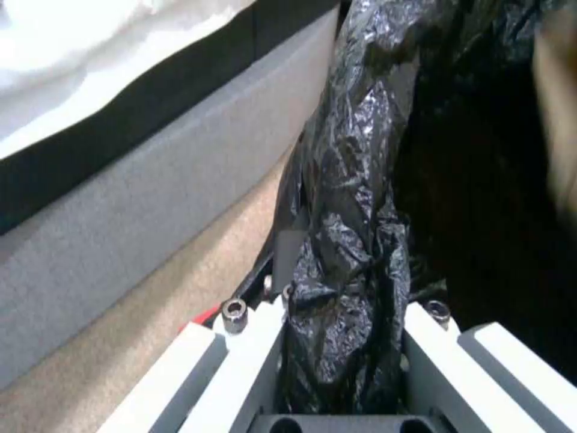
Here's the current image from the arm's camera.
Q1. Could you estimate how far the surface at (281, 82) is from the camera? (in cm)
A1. 61.5 cm

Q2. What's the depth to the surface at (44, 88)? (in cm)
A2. 22.9 cm

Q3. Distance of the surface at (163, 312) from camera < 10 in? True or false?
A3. false

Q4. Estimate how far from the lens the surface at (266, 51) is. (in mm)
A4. 572 mm

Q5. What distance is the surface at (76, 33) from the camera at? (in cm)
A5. 22.8 cm

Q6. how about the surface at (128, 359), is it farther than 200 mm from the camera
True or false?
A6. true

